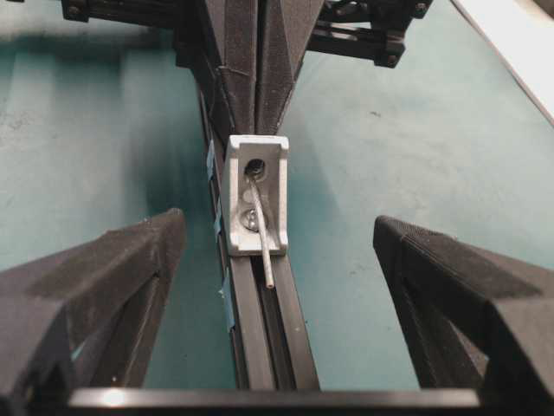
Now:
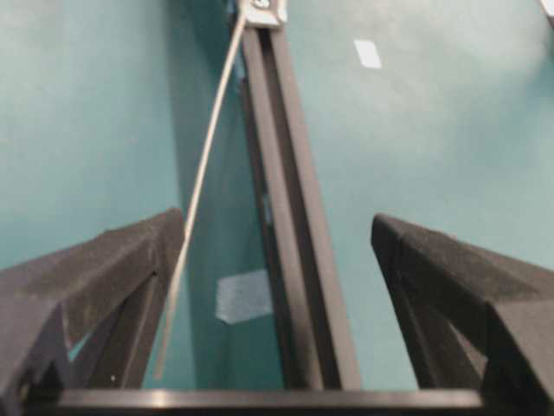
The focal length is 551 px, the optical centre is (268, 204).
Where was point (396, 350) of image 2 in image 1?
out of view
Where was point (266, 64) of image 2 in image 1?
[263, 308]
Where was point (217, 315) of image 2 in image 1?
out of view
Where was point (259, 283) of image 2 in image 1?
out of view
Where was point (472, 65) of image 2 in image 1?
[525, 254]
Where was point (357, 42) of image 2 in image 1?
hidden
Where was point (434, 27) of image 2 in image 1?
[469, 208]
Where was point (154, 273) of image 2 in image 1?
on the gripper
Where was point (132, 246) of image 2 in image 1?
on the gripper
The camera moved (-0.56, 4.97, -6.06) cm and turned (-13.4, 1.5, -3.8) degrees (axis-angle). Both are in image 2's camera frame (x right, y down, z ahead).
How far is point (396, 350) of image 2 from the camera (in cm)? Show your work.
Same point in image 1: out of view, so can't triangulate
Depth by eye ≈ 21.6 cm
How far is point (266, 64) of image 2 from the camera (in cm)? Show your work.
Same point in image 1: (263, 308)
Lens distortion: small
With the camera's turn undone = (263, 308) rotated by (13.4, -1.5, 3.8) degrees = (246, 177)
Disparity in y = 177 − 64 = 113 px
Pixels from centre = 177 − 204 = -27 px
Depth = (focal length × move down − pixels from centre × move ahead) ÷ disparity = (551 × 4.97 − (-27) × (-6.06)) ÷ 113 = (2738.47 − 163.62) ÷ 113 = 2574.85 ÷ 113 = 22.8 cm
